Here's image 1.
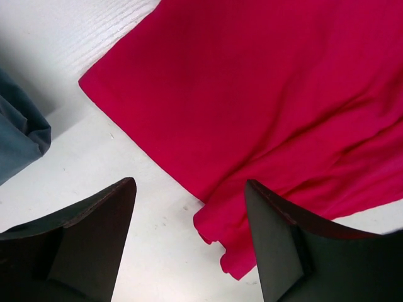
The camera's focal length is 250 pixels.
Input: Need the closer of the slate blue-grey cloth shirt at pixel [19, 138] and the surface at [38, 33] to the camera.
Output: The slate blue-grey cloth shirt at pixel [19, 138]
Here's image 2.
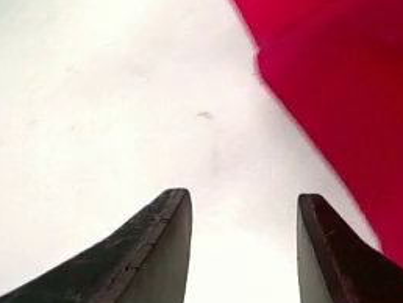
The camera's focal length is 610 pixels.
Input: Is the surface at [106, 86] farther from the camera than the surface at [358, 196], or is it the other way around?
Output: The surface at [106, 86]
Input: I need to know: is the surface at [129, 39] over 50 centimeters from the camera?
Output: No
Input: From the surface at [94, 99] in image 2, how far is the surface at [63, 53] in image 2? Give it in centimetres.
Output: 1.9 centimeters
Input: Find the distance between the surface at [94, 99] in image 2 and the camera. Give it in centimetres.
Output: 22.9 centimeters
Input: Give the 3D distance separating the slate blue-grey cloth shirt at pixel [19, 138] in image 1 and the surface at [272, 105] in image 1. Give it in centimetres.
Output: 20.9 centimeters
